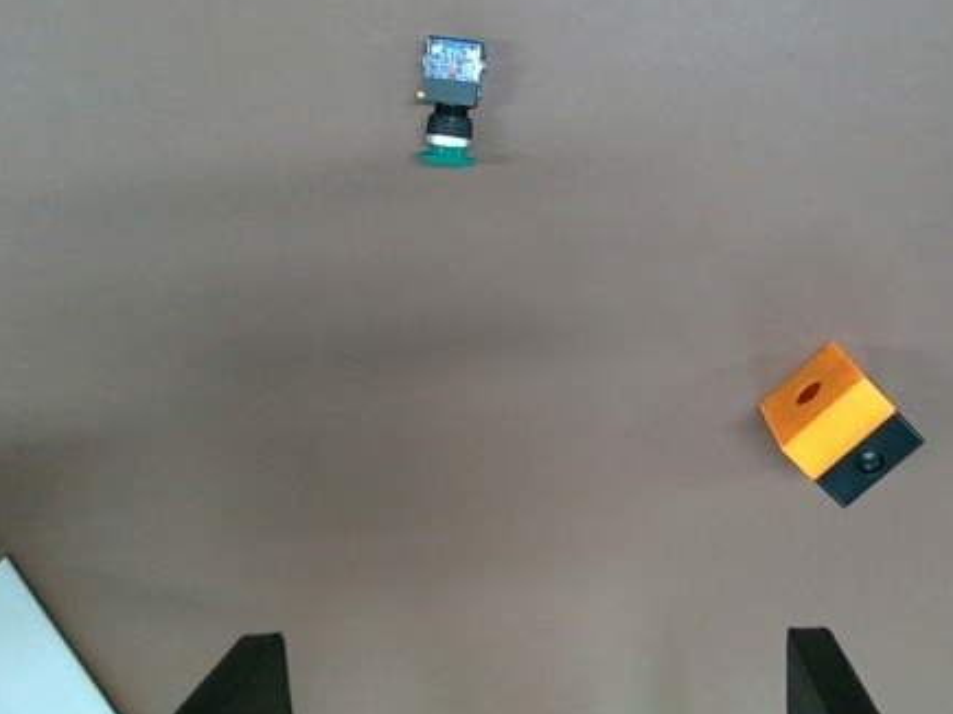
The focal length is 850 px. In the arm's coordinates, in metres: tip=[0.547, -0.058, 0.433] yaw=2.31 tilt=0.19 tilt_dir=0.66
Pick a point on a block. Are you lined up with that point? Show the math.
Block: pixel (835, 425)
Going straight down, the gripper lands at: (580, 233)
Gap right in the picture ~ 0.165 m
Gap up in the picture ~ -0.114 m
Picture right, in the arm's axes = (cos(yaw), sin(yaw)) = (cos(2.31), sin(2.31)) = (-0.674, 0.739)
Picture up, in the arm's axes = (-sin(yaw), cos(yaw)) = (-0.739, -0.674)
Move = gap right * picture right + gap up * picture up = 0.165 * (-0.674, 0.739) + (-0.114) * (-0.739, -0.674) = (-0.027, 0.199) m
Target = tip + move = (0.547, -0.058) + (-0.027, 0.199) = (0.520, 0.141) m
Length of the move = sqrt((-0.027)**2 + 0.199**2) = 0.201 m
Lined up (within 0.02 m)? 0.201 >= 0.02, so no
